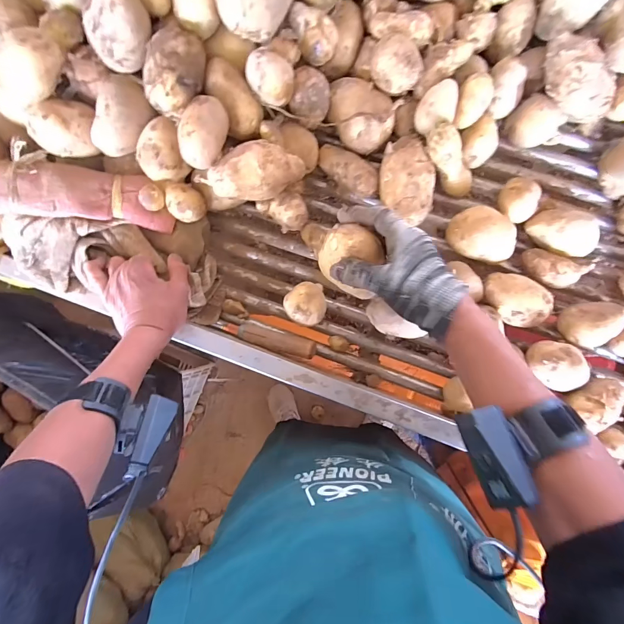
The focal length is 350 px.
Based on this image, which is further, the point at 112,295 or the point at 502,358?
the point at 112,295

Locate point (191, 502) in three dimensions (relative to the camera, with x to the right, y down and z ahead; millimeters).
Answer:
(-450, 715, 1273)

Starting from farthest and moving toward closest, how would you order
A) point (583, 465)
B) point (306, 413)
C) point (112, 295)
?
1. point (306, 413)
2. point (112, 295)
3. point (583, 465)

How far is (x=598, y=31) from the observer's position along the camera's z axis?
1.366 ft

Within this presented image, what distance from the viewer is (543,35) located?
42.2 cm

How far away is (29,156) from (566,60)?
0.617m

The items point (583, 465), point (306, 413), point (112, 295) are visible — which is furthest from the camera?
point (306, 413)

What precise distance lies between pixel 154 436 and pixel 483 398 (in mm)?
296

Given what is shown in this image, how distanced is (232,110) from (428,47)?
0.797ft

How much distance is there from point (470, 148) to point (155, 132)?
37.1cm

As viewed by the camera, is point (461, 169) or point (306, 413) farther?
point (306, 413)

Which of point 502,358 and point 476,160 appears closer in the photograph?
point 502,358

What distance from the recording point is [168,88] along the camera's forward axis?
1.216ft

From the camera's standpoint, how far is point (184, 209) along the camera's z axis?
426 mm

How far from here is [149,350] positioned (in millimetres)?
374

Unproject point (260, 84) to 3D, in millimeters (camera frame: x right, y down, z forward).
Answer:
(-56, -248, 387)

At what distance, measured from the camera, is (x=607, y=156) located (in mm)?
437

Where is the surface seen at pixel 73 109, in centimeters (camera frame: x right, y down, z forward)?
(-27.6, -23.4, 40.8)

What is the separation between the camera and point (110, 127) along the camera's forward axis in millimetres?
403

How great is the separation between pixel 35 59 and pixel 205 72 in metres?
0.167

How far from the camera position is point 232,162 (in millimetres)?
392

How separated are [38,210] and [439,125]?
1.582ft

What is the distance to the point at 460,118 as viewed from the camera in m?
0.420
